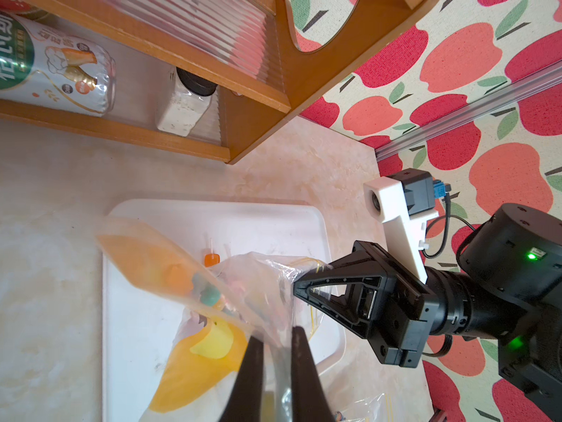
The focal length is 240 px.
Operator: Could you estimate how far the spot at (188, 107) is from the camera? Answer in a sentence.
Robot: In this image, the depth of the spot at (188, 107) is roughly 257mm.
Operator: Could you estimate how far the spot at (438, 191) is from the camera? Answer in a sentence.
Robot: In this image, the depth of the spot at (438, 191) is roughly 200mm.
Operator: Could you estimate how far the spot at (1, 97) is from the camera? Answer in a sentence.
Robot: In this image, the depth of the spot at (1, 97) is roughly 188mm.
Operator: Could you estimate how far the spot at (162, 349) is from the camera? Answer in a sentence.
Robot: In this image, the depth of the spot at (162, 349) is roughly 260mm.
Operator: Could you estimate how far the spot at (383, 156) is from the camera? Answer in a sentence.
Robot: In this image, the depth of the spot at (383, 156) is roughly 835mm.
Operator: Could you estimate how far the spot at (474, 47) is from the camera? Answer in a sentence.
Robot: In this image, the depth of the spot at (474, 47) is roughly 488mm.
